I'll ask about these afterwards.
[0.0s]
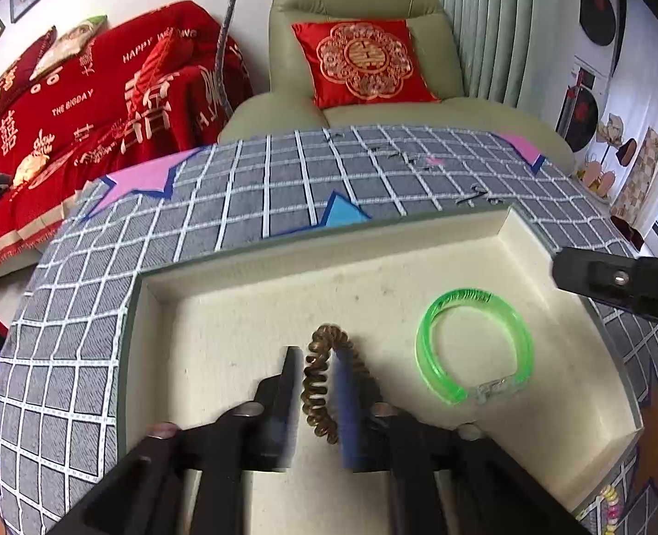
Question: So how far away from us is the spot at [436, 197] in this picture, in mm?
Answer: 259 mm or so.

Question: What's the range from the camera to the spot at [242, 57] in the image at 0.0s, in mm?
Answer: I'd estimate 1081 mm.

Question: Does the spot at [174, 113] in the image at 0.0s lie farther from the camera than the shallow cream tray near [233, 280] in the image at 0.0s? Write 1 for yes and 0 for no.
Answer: 1

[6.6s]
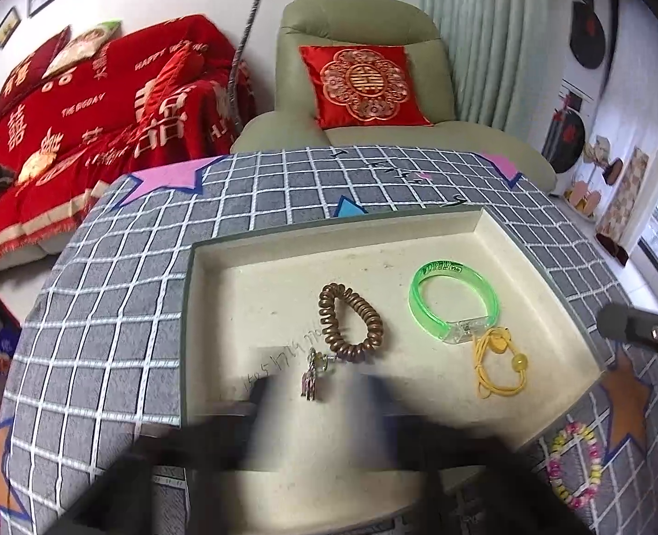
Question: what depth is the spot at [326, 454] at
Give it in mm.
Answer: Maybe 136 mm.

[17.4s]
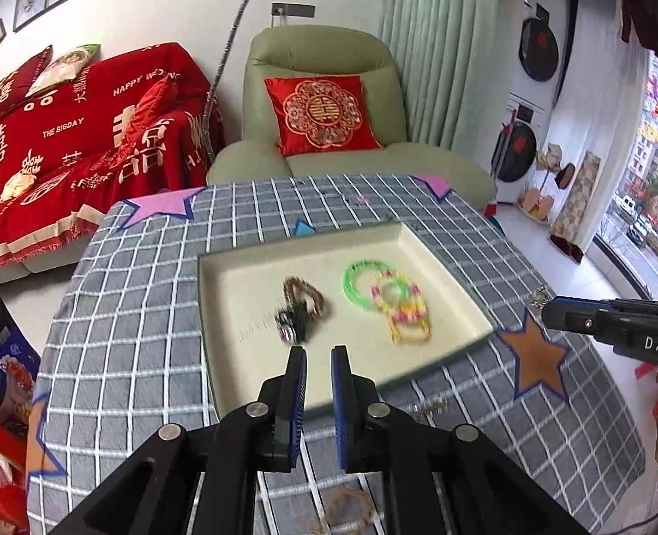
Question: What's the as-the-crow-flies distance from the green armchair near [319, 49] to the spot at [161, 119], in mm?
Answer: Roughly 779 mm.

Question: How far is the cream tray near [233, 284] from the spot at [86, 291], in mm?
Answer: Looks like 223 mm.

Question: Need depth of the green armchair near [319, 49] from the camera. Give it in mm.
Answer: Around 1027 mm.

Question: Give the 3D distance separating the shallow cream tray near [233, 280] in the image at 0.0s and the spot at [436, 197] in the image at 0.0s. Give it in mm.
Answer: Looks like 200 mm.

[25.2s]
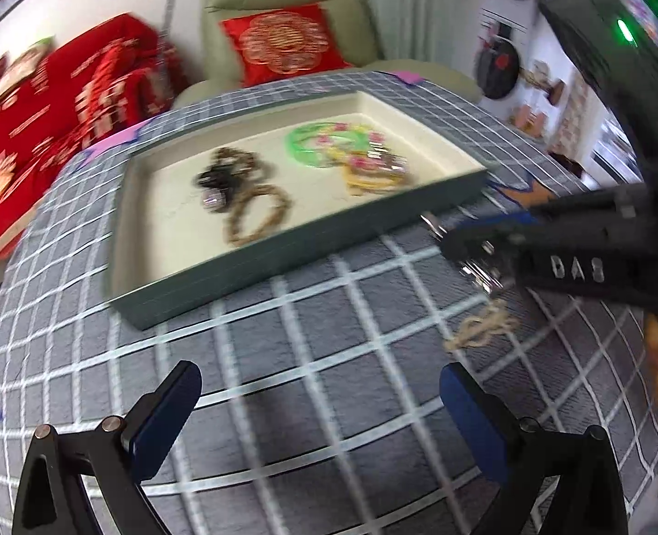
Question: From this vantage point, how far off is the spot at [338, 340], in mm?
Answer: I'd say 146 mm.

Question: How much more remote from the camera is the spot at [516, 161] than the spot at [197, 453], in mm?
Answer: The spot at [516, 161] is 174 mm farther back.

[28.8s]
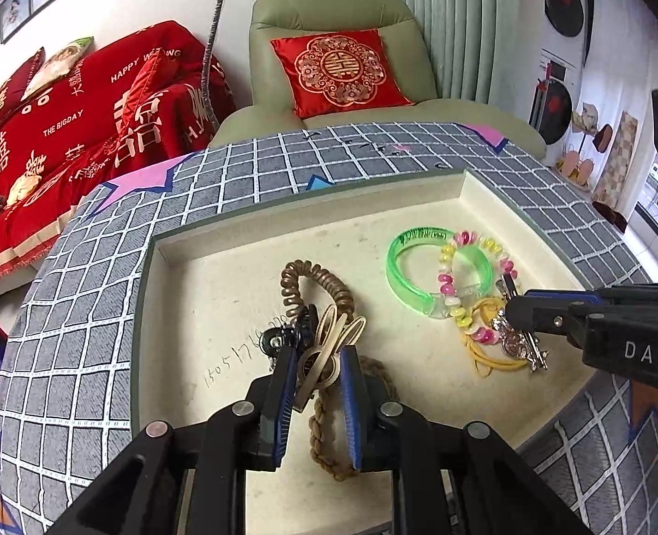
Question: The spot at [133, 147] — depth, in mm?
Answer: Roughly 622 mm.

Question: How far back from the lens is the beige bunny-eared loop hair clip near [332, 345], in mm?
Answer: Roughly 129 mm.

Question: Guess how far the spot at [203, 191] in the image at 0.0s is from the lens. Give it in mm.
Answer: That's 274 mm.

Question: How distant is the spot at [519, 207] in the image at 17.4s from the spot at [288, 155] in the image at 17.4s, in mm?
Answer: Approximately 2044 mm.

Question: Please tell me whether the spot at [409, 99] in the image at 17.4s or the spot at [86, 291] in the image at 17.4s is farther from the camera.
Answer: the spot at [409, 99] in the image at 17.4s

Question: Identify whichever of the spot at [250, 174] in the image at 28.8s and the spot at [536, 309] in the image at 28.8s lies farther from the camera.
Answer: My answer is the spot at [250, 174] in the image at 28.8s.

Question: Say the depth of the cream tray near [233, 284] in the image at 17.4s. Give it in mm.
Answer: About 327 mm from the camera.

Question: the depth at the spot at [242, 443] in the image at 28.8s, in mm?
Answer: 63 mm, roughly.

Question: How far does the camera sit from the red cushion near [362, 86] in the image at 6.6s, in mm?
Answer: 831 mm from the camera.

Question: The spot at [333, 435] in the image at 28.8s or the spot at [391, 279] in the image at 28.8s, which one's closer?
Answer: Closer: the spot at [333, 435] in the image at 28.8s

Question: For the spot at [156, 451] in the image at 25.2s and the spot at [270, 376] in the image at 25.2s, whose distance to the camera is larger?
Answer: The spot at [270, 376] in the image at 25.2s is further away.

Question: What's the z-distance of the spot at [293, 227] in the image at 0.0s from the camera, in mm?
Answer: 229 mm from the camera.

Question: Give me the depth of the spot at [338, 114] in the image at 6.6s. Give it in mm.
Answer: Around 849 mm.

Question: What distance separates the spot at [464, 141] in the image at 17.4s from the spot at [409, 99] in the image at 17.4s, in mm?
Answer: That's roughly 413 mm.

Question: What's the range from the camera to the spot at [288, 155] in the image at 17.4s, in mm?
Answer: 1002 mm, roughly.

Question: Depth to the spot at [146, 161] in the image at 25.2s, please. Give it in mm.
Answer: I'd estimate 250 mm.

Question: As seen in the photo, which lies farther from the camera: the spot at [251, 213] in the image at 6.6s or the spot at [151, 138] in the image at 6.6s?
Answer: The spot at [151, 138] in the image at 6.6s, it's more distant.

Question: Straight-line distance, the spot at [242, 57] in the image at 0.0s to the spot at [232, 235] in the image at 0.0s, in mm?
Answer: I get 1375 mm.

